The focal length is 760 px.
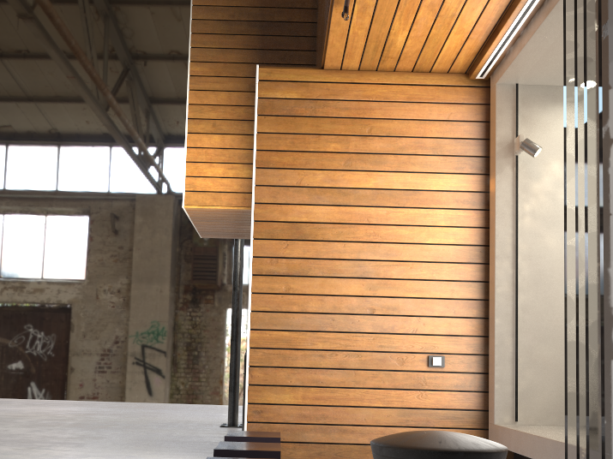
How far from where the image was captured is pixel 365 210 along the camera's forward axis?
18.6ft

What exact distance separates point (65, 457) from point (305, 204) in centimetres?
299

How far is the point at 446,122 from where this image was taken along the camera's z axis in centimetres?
582

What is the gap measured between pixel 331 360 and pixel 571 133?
428cm

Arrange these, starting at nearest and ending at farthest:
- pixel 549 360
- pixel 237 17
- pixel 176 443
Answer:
pixel 549 360
pixel 237 17
pixel 176 443

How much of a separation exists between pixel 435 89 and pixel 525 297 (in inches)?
66.8

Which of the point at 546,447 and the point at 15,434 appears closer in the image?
the point at 546,447

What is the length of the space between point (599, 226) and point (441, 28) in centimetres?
417

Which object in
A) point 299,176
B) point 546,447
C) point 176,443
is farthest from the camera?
point 176,443

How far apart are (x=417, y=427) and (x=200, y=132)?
3.29 m

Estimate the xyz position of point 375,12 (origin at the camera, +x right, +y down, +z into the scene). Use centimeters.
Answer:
(43, -136, 495)

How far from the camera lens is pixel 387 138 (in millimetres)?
5777

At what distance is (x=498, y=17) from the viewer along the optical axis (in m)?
4.99

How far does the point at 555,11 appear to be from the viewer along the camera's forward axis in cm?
459

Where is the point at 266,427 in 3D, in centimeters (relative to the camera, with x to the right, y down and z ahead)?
(-29, 143, 536)

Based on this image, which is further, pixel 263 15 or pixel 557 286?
pixel 263 15

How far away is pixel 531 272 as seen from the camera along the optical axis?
545cm

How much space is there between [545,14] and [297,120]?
6.24ft

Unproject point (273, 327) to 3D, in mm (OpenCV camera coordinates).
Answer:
(-237, 715, 5488)

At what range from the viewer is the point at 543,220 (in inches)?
217

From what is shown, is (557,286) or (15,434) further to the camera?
(15,434)

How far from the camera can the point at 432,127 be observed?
5806mm

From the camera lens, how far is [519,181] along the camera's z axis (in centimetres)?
556
